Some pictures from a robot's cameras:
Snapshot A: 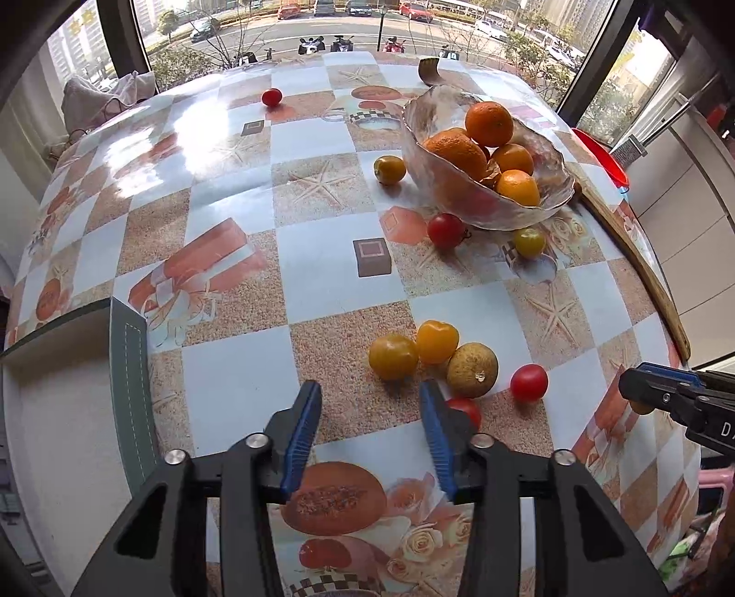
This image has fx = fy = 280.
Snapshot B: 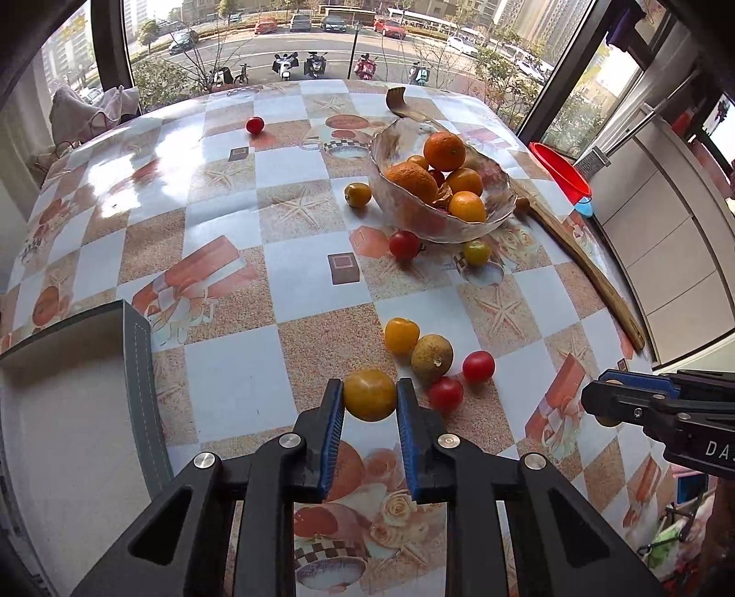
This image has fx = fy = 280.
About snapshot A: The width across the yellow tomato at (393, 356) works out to 2.3 cm.
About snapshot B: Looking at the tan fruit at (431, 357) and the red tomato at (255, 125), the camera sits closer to the tan fruit.
